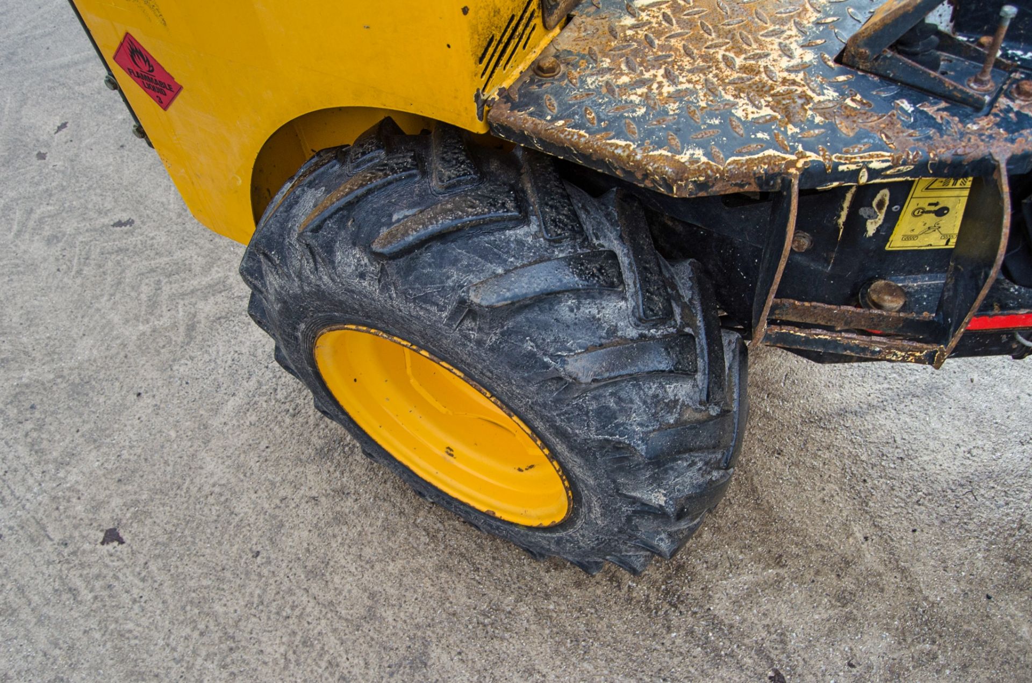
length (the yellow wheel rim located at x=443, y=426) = 0.48 m.
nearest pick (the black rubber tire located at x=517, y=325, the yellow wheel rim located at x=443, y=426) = The black rubber tire.
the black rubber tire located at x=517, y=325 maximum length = 0.62 m.
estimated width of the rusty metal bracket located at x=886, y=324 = 0.31 m.
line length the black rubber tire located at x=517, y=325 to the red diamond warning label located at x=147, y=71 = 0.65 m.
